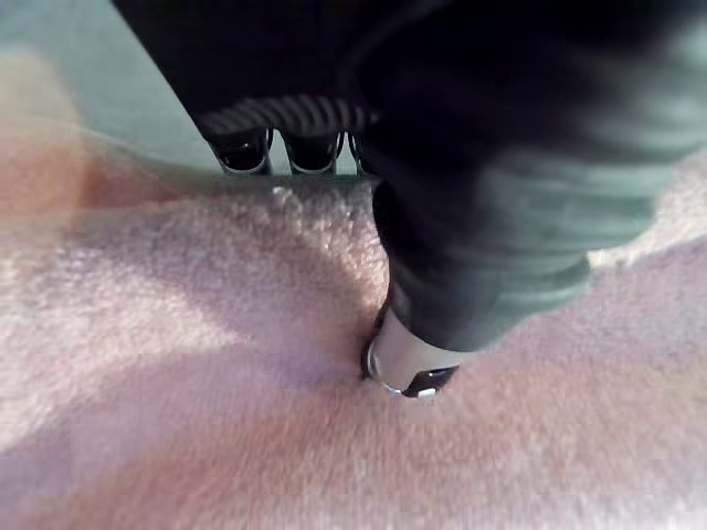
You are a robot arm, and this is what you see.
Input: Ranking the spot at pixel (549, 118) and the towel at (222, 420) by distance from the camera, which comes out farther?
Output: towel at (222, 420)
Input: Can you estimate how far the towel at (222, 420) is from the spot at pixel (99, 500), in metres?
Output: 0.042
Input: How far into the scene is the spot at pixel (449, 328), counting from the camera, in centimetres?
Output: 8.1
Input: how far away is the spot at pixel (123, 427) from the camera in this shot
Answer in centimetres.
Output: 11.5
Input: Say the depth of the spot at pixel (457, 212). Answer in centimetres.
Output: 6.0
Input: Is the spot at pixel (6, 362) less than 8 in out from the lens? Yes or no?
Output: Yes.
